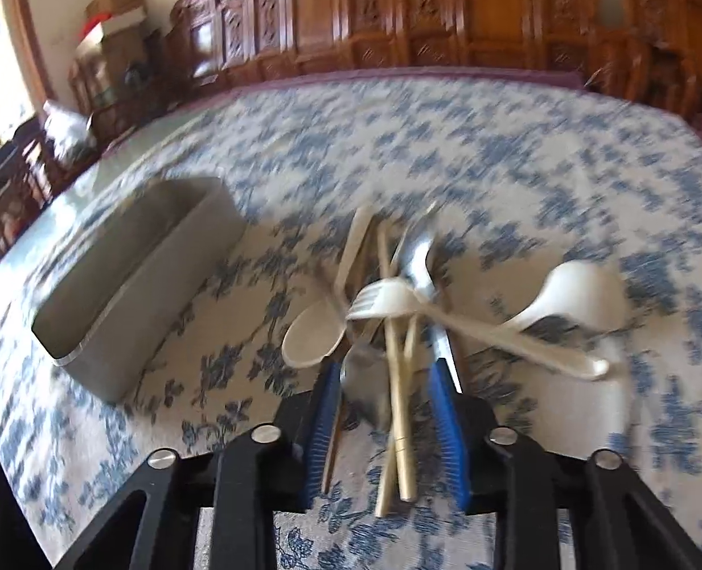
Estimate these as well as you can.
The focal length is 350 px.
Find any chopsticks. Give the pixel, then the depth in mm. (395, 411), 151 mm
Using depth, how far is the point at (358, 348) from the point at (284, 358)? Around 51 mm.
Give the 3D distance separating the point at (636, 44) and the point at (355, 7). approx 1033 mm
